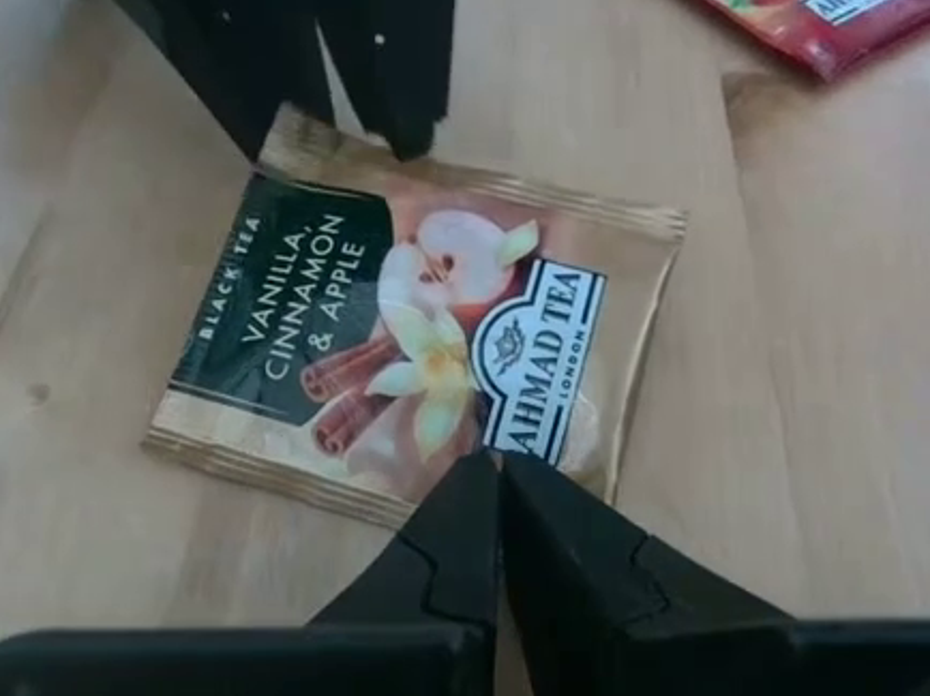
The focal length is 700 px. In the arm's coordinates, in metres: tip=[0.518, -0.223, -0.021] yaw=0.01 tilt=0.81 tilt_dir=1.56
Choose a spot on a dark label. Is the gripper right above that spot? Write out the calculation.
Dark label: at (281, 279)
Spot straight below the gripper: (486, 479)
Offset right in the picture ≈ -0.036 m
Offset up in the picture ≈ 0.035 m
Picture right, in the arm's axes = (cos(yaw), sin(yaw)) = (cos(0.01), sin(0.01)) = (1.000, 0.010)
Picture up, in the arm's axes = (-sin(yaw), cos(yaw)) = (-0.010, 1.000)
Move = offset right * picture right + offset up * picture up = -0.036 * (1.000, 0.010) + 0.035 * (-0.010, 1.000) = (-0.036, 0.035) m
Goal = tip + move = (0.518, -0.223) + (-0.036, 0.035) = (0.482, -0.188) m
Distance to move = sqrt((-0.036)^2 + 0.035^2) = 0.050 m
Lined up (within 0.02 m)? 0.050 >= 0.02, so no
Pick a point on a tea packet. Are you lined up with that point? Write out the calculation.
Tea packet: at (401, 324)
Spot straight below the gripper: (486, 479)
Offset right in the picture ≈ -0.015 m
Offset up in the picture ≈ 0.026 m
Picture right, in the arm's axes = (cos(yaw), sin(yaw)) = (cos(0.01), sin(0.01)) = (1.000, 0.010)
Picture up, in the arm's axes = (-sin(yaw), cos(yaw)) = (-0.010, 1.000)
Move = offset right * picture right + offset up * picture up = -0.015 * (1.000, 0.010) + 0.026 * (-0.010, 1.000) = (-0.015, 0.026) m
Goal = tip + move = (0.518, -0.223) + (-0.015, 0.026) = (0.503, -0.197) m
Distance to move = sqrt((-0.015)^2 + 0.026^2) = 0.030 m
Lined up (within 0.02 m)? 0.030 >= 0.02, so no
